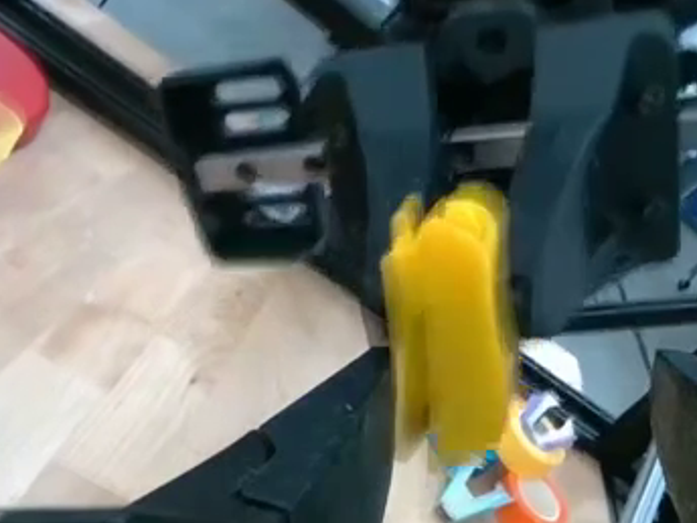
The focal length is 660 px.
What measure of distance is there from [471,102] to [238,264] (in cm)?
8.5

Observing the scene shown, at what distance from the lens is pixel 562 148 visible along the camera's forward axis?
118mm

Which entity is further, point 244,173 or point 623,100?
point 244,173

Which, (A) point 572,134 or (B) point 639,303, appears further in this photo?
(B) point 639,303

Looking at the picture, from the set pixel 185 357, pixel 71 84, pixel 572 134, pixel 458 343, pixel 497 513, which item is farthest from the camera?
pixel 71 84

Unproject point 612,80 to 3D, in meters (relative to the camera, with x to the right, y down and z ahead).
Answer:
(0.054, -0.037, 0.126)

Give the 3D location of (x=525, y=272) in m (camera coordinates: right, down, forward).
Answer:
(0.028, 0.002, 0.101)

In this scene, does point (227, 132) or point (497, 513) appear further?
point (497, 513)

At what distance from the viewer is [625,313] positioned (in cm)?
56.7

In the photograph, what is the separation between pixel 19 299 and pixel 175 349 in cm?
9.0

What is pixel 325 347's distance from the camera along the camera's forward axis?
0.524 m

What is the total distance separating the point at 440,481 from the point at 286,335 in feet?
0.519

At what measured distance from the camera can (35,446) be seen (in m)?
0.340

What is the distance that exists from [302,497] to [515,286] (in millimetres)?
52

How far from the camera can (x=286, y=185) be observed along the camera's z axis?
185 millimetres

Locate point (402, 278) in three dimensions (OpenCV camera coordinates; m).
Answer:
(0.008, 0.002, 0.094)

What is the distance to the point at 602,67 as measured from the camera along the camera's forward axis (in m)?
0.128

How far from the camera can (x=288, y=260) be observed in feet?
0.659

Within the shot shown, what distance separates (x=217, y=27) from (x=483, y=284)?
11.000 ft

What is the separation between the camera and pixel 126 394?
39.1cm

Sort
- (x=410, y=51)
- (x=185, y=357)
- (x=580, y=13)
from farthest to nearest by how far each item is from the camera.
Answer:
(x=185, y=357) → (x=580, y=13) → (x=410, y=51)

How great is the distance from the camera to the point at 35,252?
42.8cm

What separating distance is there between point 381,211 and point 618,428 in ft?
1.967
